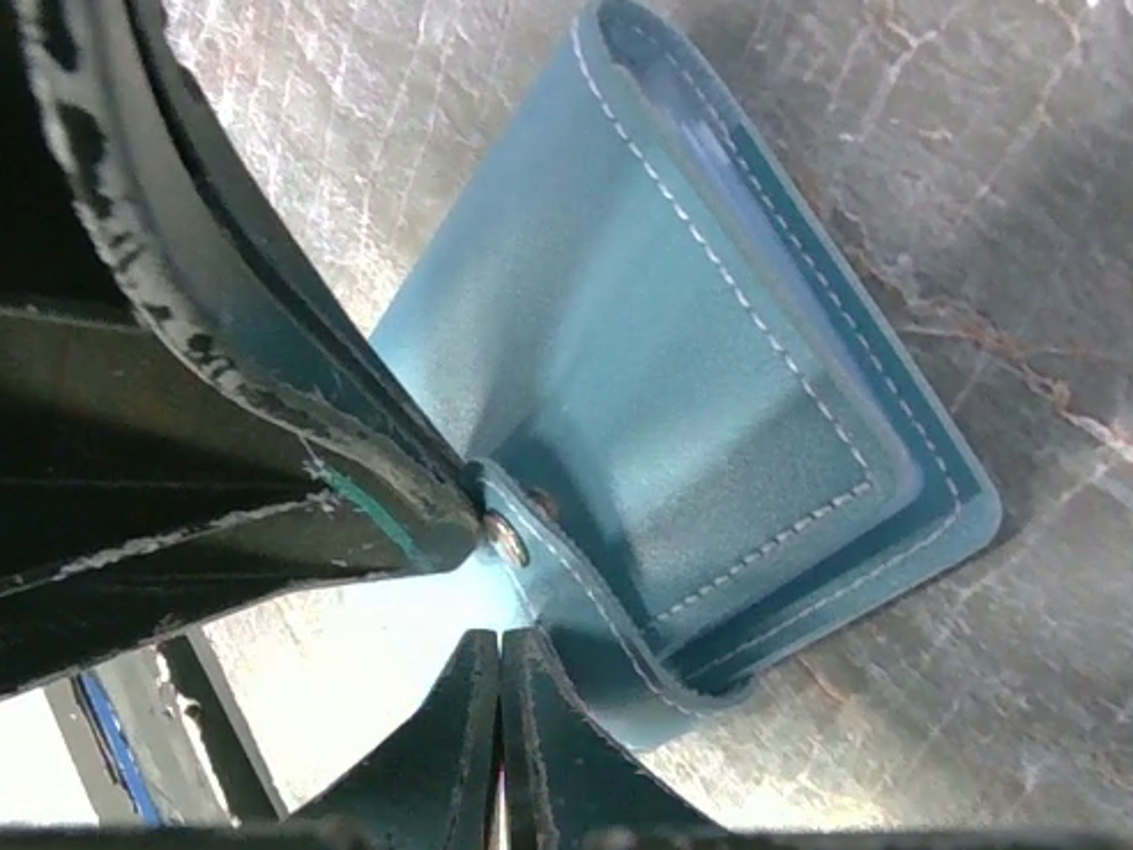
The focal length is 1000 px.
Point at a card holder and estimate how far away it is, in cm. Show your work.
Pixel: (634, 335)
Edges: (501, 138), (816, 636)
Apparent size = sqrt((816 - 501)**2 + (636 - 138)**2) = 589 px
Actual size ~ 7.7 cm
Distance from the camera = focal length * actual size / apparent size = 1000 * 7.7 / 589 = 13.1 cm
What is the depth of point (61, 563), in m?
0.105
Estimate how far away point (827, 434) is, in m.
0.112
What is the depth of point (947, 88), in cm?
10.6
